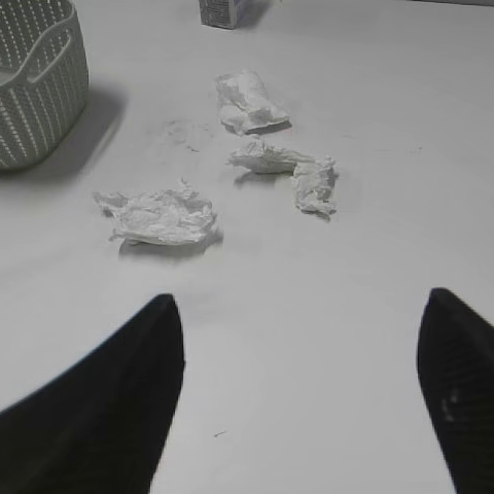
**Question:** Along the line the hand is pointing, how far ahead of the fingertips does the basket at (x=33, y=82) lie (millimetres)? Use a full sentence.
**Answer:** Ignoring sideways offset, the basket at (x=33, y=82) is ahead of the fingertips along the approach axis by 287 mm.

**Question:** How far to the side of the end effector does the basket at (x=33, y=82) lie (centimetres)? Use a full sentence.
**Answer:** I need to move sideways to line up with the basket at (x=33, y=82), and the move is 19.2 cm left.

